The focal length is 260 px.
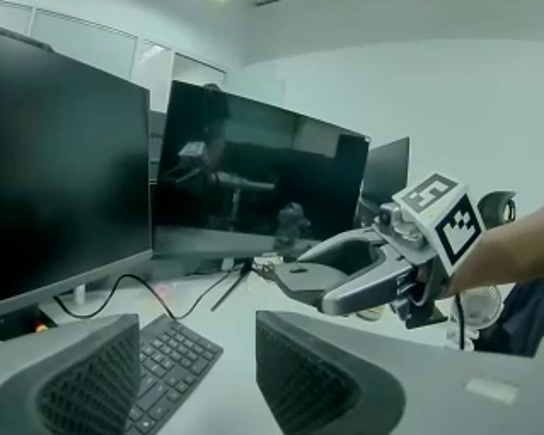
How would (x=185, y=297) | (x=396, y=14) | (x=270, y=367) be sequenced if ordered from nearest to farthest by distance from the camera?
(x=270, y=367) < (x=185, y=297) < (x=396, y=14)

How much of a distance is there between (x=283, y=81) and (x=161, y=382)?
3541 millimetres

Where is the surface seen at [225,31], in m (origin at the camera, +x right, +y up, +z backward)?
(-0.539, 2.693, -3.138)

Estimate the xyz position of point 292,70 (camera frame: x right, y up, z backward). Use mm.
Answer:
(342, 1896, -3112)

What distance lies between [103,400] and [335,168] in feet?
2.403

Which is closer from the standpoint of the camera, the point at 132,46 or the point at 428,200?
the point at 428,200

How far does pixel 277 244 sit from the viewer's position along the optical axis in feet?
2.253

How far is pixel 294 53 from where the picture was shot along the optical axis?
3.086 meters

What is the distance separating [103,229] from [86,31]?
2.915 metres

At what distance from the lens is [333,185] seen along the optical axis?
2.446 ft

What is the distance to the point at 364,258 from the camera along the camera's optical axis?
321 millimetres

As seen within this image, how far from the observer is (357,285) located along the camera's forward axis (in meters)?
0.246

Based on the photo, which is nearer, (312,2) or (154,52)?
(154,52)

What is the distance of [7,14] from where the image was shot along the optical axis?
3.656 ft

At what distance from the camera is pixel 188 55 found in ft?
9.239

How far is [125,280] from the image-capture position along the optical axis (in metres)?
0.523

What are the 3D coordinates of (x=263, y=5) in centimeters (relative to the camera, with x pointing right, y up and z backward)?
(4.7, 323.9, -326.7)

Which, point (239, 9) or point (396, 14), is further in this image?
point (239, 9)

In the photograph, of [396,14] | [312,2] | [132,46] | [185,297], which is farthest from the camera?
[312,2]

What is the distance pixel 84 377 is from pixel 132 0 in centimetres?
349.6

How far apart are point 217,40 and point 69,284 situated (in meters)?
3.838

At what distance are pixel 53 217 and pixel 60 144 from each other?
0.097 meters

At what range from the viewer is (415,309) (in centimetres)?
27.6
